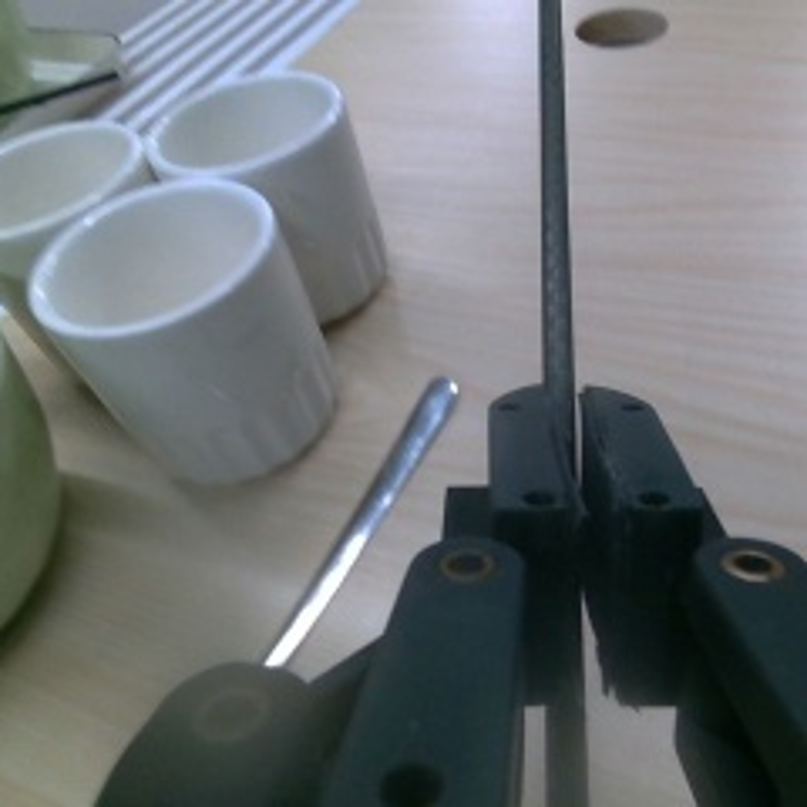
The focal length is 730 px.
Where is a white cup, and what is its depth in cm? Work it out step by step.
Position in the image: (260, 132)
Endpoints: (203, 92), (386, 255)
Size in the image = √((386 − 203)² + (255 − 92)²) = 245 px
True size ≈ 8.1 cm
Distance from the camera = focal length × true size / size in the image = 730 × 8.1 / 245 = 24.1 cm
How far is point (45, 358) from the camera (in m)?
0.272
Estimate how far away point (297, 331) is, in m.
0.204
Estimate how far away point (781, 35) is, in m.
0.366
